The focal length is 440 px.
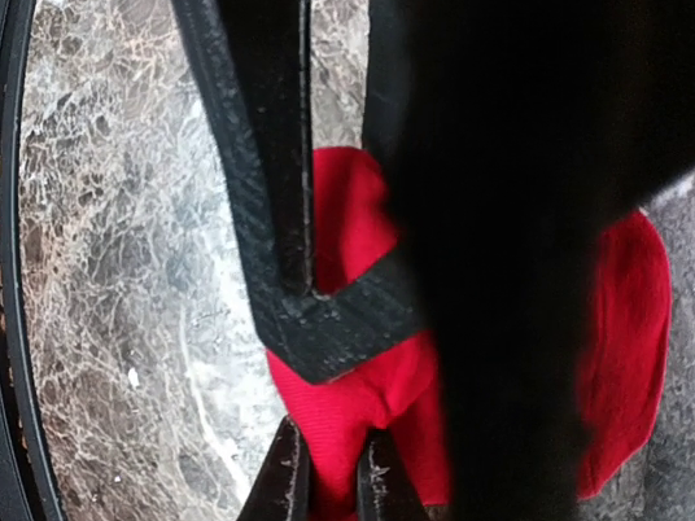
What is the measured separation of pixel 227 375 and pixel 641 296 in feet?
0.329

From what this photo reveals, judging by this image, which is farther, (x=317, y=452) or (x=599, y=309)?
(x=599, y=309)

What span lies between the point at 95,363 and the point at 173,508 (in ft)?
0.151

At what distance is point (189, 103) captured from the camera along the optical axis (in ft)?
0.331

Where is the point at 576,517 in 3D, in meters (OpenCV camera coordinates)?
(0.060, 0.067, 0.092)

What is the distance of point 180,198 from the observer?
0.102 m

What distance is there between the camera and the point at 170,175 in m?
0.102

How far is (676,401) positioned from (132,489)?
14.9 centimetres

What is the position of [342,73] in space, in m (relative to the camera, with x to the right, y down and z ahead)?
(-0.001, -0.043, 0.097)

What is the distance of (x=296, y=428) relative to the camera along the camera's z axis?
6.5cm

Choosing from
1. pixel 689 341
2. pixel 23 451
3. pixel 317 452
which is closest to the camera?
pixel 317 452

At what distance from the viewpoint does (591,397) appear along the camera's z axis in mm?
91

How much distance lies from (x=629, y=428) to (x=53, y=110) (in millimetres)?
178

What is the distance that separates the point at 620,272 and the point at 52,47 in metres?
0.170

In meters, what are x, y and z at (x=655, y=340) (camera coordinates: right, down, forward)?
(0.074, 0.019, 0.089)

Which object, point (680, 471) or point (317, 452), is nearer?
point (317, 452)

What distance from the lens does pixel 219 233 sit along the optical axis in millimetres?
101

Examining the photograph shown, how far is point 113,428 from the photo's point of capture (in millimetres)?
105

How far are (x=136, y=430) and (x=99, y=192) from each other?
2.56 inches

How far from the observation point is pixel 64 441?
10.7 centimetres

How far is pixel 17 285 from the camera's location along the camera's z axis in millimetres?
108

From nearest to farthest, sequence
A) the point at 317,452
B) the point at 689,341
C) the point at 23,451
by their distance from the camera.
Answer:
the point at 317,452
the point at 689,341
the point at 23,451

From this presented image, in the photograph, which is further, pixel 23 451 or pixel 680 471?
pixel 23 451
